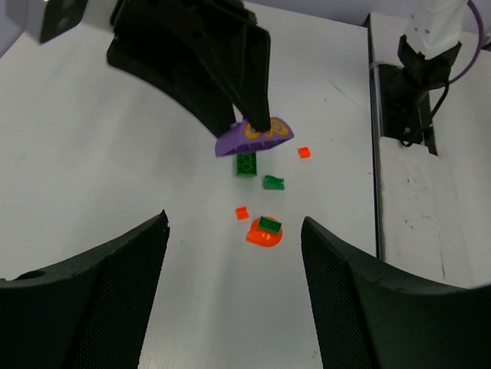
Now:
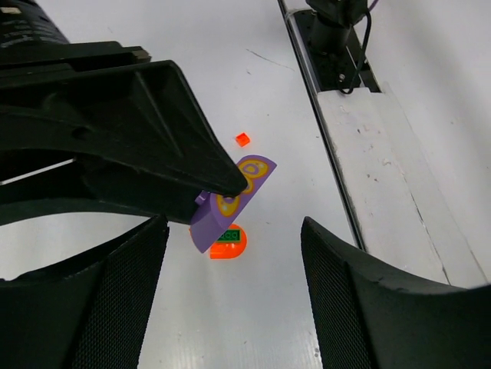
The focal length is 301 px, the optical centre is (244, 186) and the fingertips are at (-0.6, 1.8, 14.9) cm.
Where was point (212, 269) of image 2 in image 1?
[244, 249]
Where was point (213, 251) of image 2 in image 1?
[250, 235]
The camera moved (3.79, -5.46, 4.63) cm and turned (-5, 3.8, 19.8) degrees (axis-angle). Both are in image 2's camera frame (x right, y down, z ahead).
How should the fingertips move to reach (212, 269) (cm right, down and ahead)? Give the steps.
In image 1: (244, 249)
Lens distortion: small
Without the rotation = (244, 249) rotated by (5, -3.8, -19.8) degrees = (241, 222)
Shift in y = 222 - 269 = -47 px
Pixels from centre = 222 - 186 = 36 px
Depth = (focal length * move down - pixels from centre * move ahead) / shift = (301 * (-5.46) - 36 * 4.63) / (-47) = (-1643.46 - 166.68) / (-47) = -1810.14 / (-47) = 38.5 cm
Right of the camera = (x - centre x) * depth / focal length = (212 - 244) * 38.5 / 301 = -4.1 cm
Down from the camera = (y - centre y) * depth / focal length = (269 - 186) * 38.5 / 301 = 10.6 cm
From the fingertips = (right, down, depth) - fingertips = (-4.1, 10.6, 38.5) - (-0.6, 1.8, 14.9) = (-3.5, 8.8, 23.6) cm
Between the fingers? no
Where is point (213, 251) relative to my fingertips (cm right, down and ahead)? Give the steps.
In image 1: (250, 235)
Lens distortion: small
Without the rotation = (250, 235) rotated by (5, -3.8, -19.8) degrees = (242, 207)
Shift in y = 207 - 251 = -44 px
Pixels from centre = 207 - 186 = 21 px
Depth = (focal length * move down - pixels from centre * move ahead) / shift = (301 * (-5.46) - 21 * 4.63) / (-44) = (-1643.46 - 97.23) / (-44) = -1740.69 / (-44) = 39.6 cm
Right of the camera = (x - centre x) * depth / focal length = (213 - 244) * 39.6 / 301 = -4.1 cm
Down from the camera = (y - centre y) * depth / focal length = (251 - 186) * 39.6 / 301 = 8.6 cm
From the fingertips = (right, down, depth) - fingertips = (-4.1, 8.6, 39.6) - (-0.6, 1.8, 14.9) = (-3.5, 6.8, 24.7) cm
Between the fingers? no
